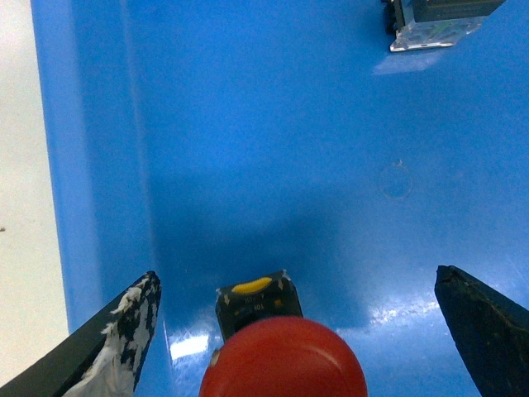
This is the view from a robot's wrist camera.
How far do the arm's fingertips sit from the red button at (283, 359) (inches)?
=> 1.2
